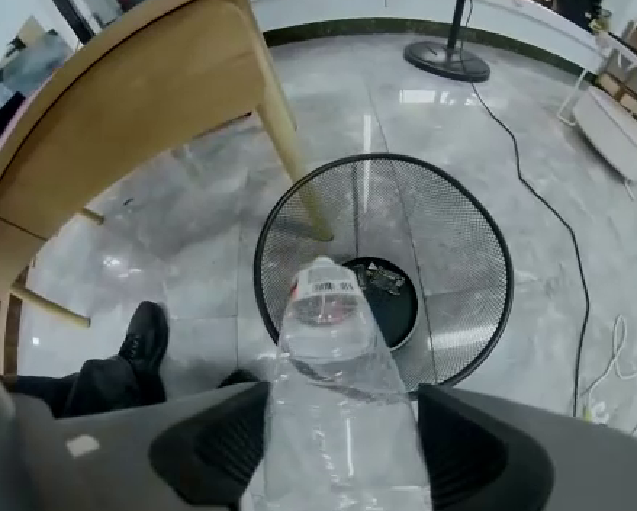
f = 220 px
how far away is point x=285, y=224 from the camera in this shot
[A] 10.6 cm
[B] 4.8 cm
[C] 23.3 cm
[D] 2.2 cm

C

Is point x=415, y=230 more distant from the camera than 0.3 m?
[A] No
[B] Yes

B

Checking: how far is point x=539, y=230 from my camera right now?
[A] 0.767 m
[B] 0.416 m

B

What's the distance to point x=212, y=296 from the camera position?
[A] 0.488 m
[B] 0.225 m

A

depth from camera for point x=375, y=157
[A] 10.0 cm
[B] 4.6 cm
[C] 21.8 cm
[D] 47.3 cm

C

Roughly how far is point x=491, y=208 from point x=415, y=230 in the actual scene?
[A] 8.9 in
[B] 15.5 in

A

